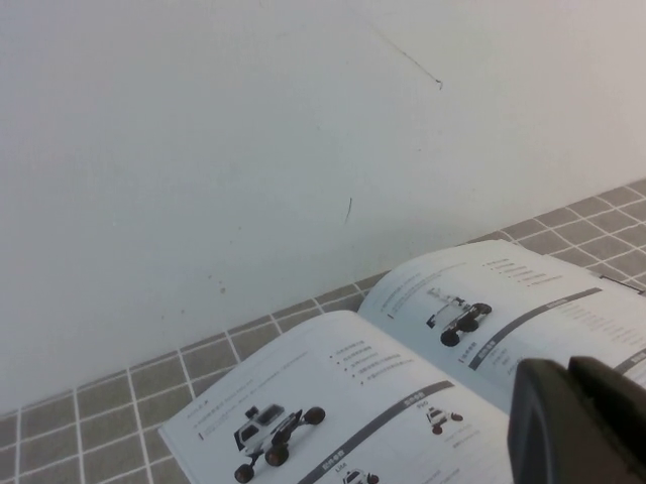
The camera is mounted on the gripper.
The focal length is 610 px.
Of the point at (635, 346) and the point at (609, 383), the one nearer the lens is the point at (609, 383).
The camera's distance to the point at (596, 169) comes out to 759mm.
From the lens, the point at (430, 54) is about 589mm away.
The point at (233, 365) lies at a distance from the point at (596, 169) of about 502mm.
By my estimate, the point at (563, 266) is 627mm from the camera.
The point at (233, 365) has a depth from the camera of 596mm.
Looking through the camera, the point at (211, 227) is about 582mm away.
